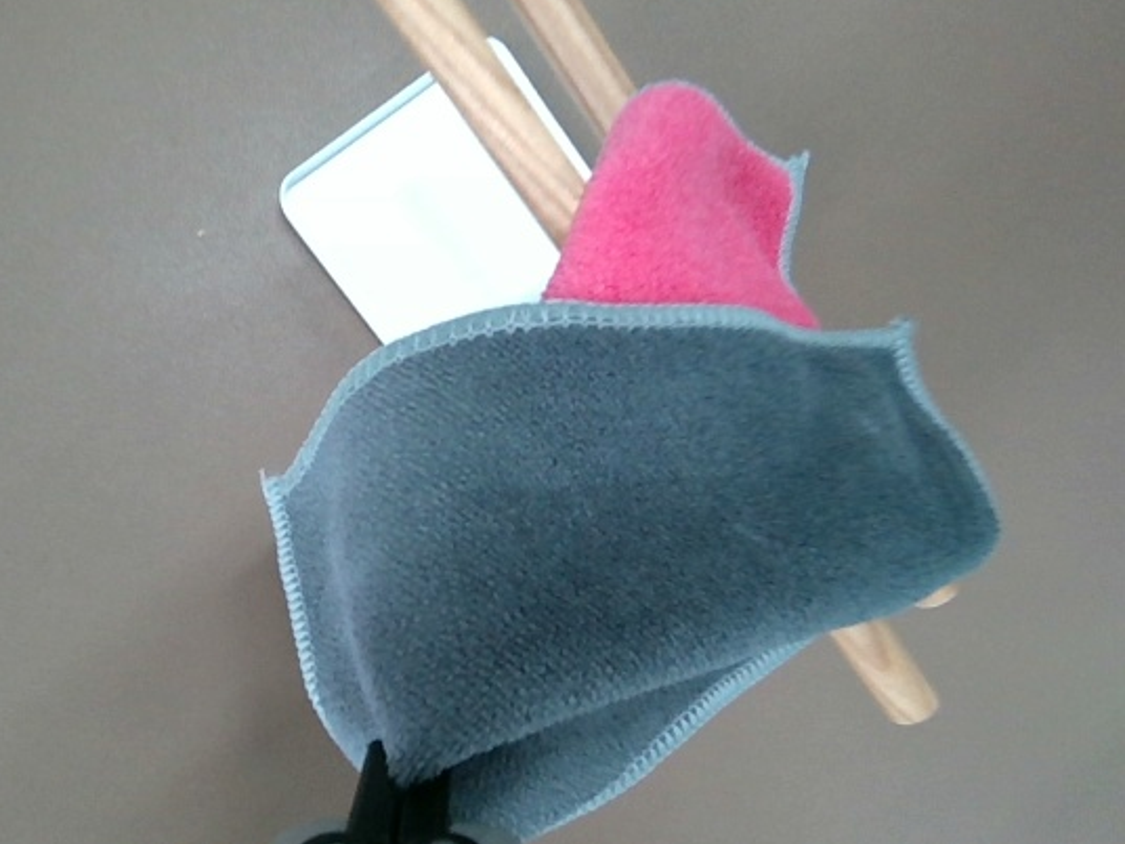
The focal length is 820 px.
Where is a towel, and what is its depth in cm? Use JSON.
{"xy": [645, 538], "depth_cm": 14.5}
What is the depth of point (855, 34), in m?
0.338
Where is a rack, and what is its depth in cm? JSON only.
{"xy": [412, 200], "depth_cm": 30.2}
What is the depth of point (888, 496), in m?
0.150
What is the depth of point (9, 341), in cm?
28.3
